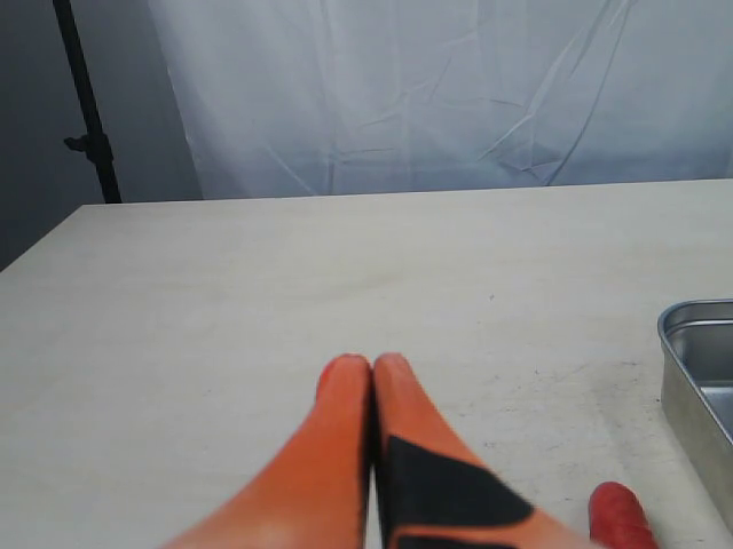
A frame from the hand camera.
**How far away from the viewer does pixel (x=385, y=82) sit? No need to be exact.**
About 68 centimeters.

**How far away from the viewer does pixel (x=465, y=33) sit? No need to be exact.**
About 65 centimeters.

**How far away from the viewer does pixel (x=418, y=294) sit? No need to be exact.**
About 49 centimeters.

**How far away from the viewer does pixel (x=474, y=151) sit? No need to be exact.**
About 72 centimeters.

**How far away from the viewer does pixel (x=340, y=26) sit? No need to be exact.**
About 65 centimeters.

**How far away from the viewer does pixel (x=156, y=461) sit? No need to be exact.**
About 35 centimeters.

